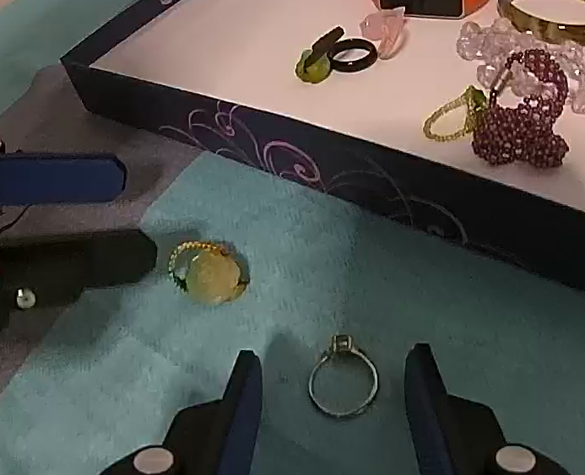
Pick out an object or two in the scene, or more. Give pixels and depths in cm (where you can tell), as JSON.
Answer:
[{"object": "silver ring", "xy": [345, 383]}, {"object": "tray", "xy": [546, 234], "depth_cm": 12.0}]

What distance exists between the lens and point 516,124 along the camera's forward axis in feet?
0.53

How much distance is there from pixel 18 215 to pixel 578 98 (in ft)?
0.78

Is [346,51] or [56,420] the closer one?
[56,420]

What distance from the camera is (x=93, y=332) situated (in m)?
0.16

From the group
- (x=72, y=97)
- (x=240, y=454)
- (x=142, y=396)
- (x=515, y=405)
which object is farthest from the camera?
(x=72, y=97)

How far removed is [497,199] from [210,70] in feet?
0.54

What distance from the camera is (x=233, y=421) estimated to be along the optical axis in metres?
0.09

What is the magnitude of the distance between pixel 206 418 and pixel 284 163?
0.10 metres

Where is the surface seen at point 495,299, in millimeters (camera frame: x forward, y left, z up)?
(134, -56, -17)

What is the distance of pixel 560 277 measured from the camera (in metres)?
0.13

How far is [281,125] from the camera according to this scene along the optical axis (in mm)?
156

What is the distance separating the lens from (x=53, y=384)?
0.15m

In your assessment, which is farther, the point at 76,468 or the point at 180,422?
the point at 76,468

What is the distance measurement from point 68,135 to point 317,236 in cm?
15.0

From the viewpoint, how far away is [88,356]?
15.3cm

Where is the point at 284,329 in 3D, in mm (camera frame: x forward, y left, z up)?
(144, 2, -26)

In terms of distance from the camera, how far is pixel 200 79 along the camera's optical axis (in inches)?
9.31
